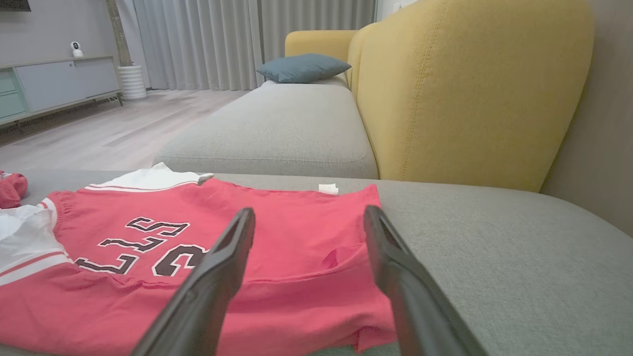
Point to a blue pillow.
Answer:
(302, 67)

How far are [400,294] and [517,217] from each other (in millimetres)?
358

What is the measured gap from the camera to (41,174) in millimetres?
439

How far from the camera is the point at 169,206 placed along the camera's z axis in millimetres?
323

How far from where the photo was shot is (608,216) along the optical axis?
1.393 ft

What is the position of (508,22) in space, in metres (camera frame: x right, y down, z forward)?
(0.295, -0.239, 0.429)

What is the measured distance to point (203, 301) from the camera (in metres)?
0.066

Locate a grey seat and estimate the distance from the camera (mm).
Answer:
[278,134], 692 mm

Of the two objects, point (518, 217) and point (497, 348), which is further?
point (518, 217)

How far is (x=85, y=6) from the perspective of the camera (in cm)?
264.8

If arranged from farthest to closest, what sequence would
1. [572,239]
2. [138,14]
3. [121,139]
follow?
[138,14]
[121,139]
[572,239]

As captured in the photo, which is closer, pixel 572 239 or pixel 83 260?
pixel 83 260

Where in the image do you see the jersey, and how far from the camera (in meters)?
[283, 222], 0.297 meters

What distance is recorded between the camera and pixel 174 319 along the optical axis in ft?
0.193

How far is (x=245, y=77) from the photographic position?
3.657m

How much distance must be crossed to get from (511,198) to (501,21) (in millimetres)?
274

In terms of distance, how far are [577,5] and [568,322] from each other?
49.1cm

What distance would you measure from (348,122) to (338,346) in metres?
0.736

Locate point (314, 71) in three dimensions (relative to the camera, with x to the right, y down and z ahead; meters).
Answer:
(-0.012, -0.634, 1.650)

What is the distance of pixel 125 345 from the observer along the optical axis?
0.166 meters
